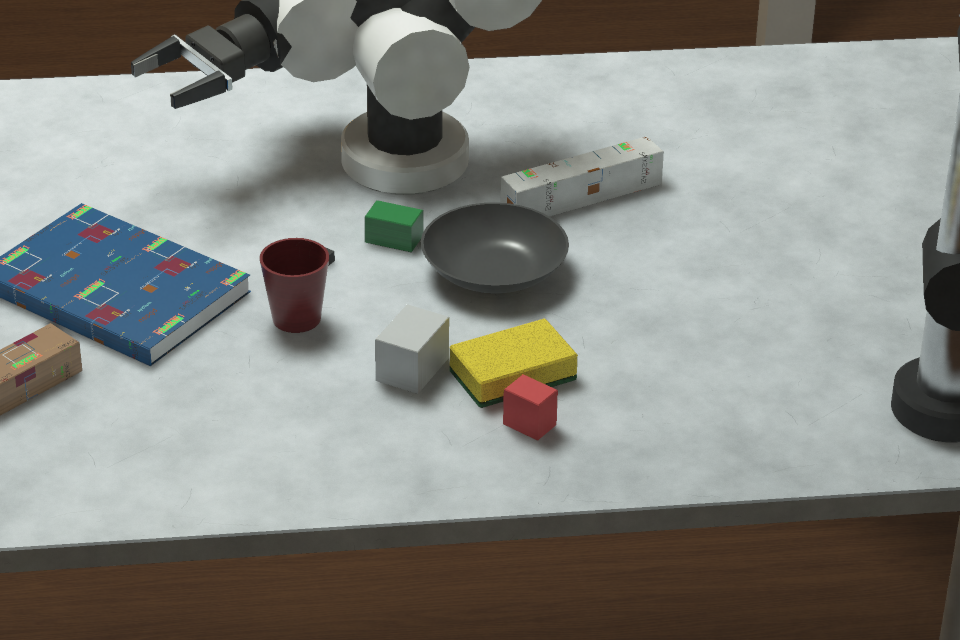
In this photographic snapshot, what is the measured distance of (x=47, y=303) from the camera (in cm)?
251.5

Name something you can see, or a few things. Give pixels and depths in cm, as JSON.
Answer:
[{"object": "cup", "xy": [295, 282], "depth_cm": 246.6}, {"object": "sponge", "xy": [512, 360], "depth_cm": 242.7}]

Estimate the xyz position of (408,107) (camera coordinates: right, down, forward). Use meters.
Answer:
(-0.077, -0.230, 2.670)

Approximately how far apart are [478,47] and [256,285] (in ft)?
7.452

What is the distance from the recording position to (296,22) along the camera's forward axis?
2651 millimetres

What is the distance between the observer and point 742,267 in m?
2.620

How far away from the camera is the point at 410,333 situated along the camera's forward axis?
2427mm

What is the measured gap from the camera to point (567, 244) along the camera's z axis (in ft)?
8.487

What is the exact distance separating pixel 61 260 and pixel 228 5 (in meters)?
2.403

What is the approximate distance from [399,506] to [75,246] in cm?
52.7

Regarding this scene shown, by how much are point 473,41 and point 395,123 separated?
2.127 m

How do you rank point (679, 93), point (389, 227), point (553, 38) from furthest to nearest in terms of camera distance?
point (553, 38), point (679, 93), point (389, 227)

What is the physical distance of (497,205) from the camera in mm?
2648

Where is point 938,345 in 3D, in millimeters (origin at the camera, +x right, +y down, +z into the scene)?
(436, 24, 2346)

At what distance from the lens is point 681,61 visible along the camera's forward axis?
297.5 centimetres

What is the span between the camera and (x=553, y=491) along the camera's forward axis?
7.593 feet

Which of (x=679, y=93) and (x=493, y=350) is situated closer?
(x=493, y=350)

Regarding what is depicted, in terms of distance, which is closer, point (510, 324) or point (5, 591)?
point (510, 324)
